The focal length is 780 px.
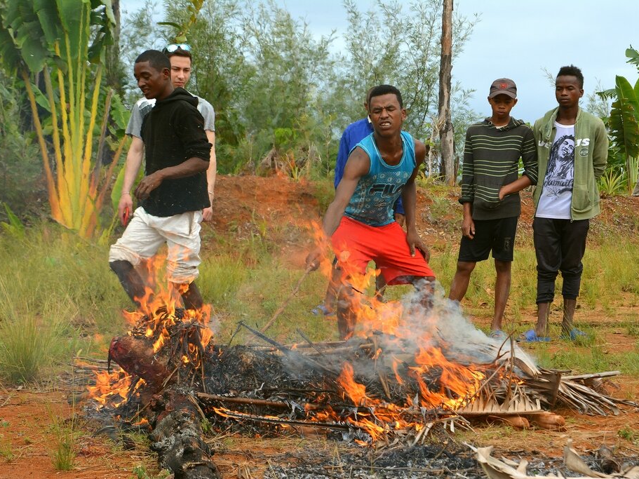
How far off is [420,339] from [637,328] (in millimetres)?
3403

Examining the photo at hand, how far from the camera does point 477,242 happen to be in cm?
680

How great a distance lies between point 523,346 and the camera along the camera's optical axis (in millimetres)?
6389

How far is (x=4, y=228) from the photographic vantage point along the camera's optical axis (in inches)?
407

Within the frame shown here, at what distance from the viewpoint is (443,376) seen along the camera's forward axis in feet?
14.6

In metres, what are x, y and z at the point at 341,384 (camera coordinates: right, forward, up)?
(0.12, 4.38, -0.81)

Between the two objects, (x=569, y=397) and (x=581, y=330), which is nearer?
(x=569, y=397)

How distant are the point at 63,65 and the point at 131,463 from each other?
24.2ft

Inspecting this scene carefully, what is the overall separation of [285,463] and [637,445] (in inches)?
69.8

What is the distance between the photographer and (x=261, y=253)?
11178 mm

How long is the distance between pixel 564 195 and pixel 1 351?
15.3 feet

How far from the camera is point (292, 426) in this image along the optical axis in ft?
14.0

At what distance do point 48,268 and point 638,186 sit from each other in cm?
1256

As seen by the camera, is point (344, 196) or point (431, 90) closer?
point (344, 196)

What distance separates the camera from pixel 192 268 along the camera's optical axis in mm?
5609

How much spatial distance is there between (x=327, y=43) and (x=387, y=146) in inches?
427

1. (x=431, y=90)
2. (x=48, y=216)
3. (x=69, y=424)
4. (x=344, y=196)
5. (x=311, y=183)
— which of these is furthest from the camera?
(x=431, y=90)

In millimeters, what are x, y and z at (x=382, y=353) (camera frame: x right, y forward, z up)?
(362, 4487, -652)

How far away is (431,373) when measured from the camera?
14.8 feet

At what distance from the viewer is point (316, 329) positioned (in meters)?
6.60

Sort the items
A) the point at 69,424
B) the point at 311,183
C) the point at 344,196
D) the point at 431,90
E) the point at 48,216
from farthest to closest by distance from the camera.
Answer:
1. the point at 431,90
2. the point at 311,183
3. the point at 48,216
4. the point at 344,196
5. the point at 69,424

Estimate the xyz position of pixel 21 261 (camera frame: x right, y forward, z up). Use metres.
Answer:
(-3.14, 8.29, -0.23)
